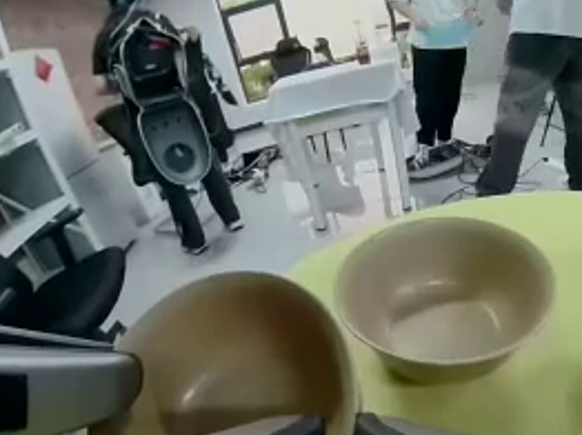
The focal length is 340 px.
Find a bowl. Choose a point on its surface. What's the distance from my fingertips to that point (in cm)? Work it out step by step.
Where the fingertips would meet: at (320, 411), depth ≈ 10.7 cm
Bowl: at (443, 296), depth ≈ 21.1 cm
Ahead = object depth − fingertip depth = 21.1 − 10.7 = 10.4 cm
Right of the fingertips ≈ 7.3 cm
Down from the fingertips ≈ -2.5 cm
Straight-line distance = √(ahead² + right² + down²) = √(10.4² + 7.3² + (-2.5)²) = 12.9 cm
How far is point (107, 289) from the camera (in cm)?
99.4
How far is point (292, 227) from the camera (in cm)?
202.8
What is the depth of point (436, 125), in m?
2.286
